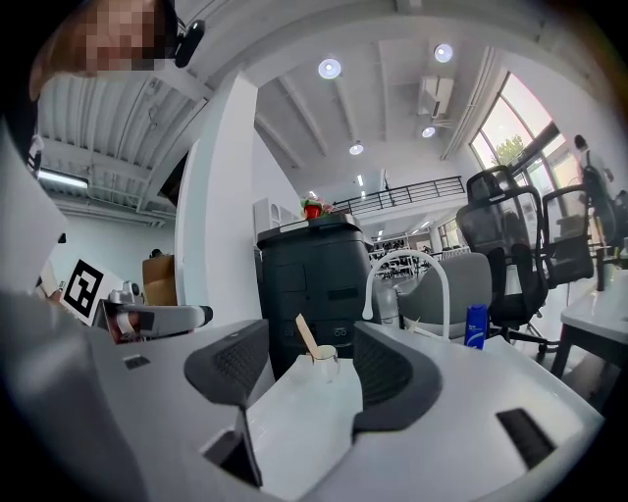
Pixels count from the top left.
Depth to pixel [358, 158], please. (Unit: metres) Answer: Its depth is about 5.26 metres.
What depth does the camera see the beige cup seen at [323, 361] at? (Unit: metres) Answer: Depth: 0.35 metres.
Work out how far pixel [283, 142] is from the camera's viewpoint. (Unit: metres) Answer: Approximately 4.73 metres.
Guess how far pixel [379, 146] is from the lens. (Unit: metres) Answer: Looks like 4.76 metres.
